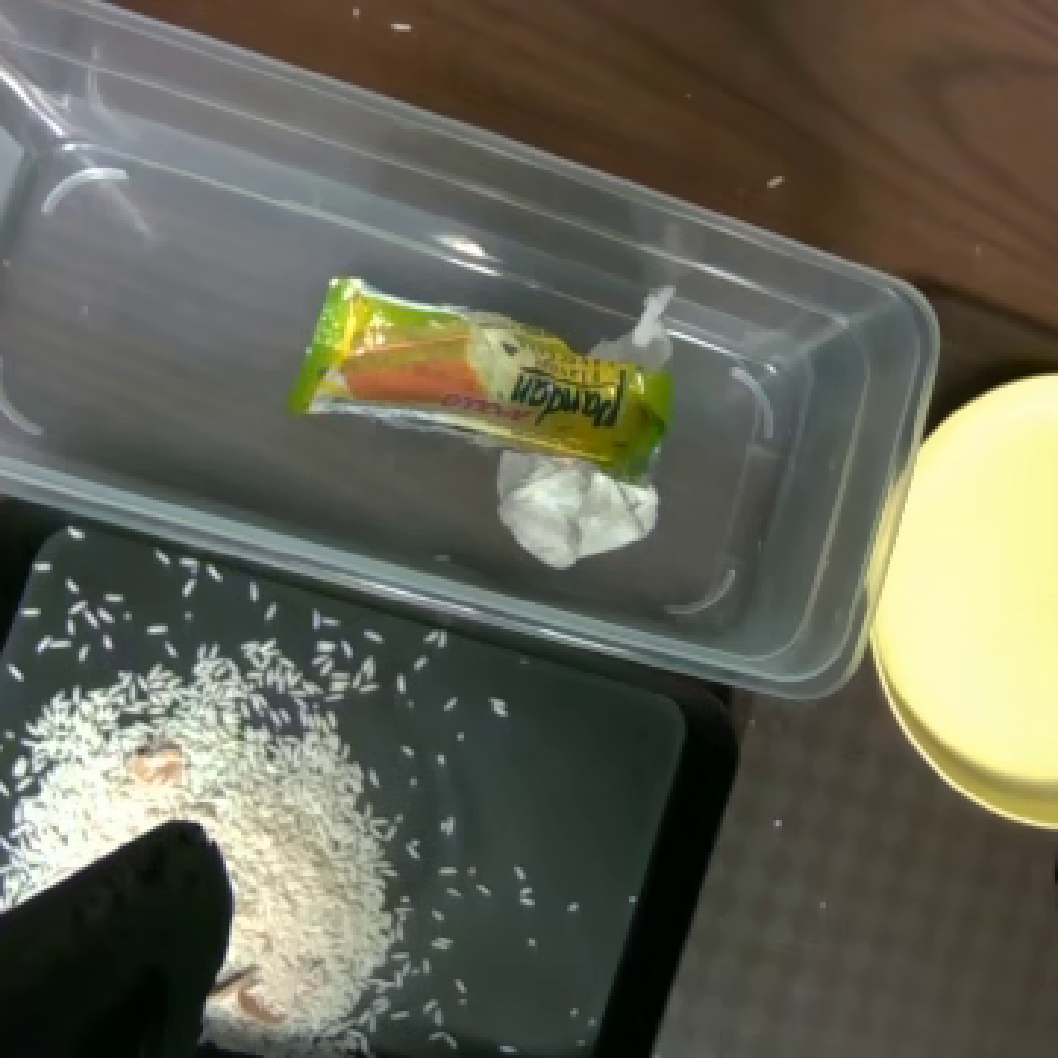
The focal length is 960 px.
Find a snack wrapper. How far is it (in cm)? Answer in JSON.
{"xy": [424, 365], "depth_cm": 33.8}
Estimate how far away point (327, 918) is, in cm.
35.3
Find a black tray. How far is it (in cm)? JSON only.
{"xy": [601, 965], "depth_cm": 37.2}
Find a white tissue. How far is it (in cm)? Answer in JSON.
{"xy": [574, 512], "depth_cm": 34.8}
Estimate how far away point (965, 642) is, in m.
0.401
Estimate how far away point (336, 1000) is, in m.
0.352
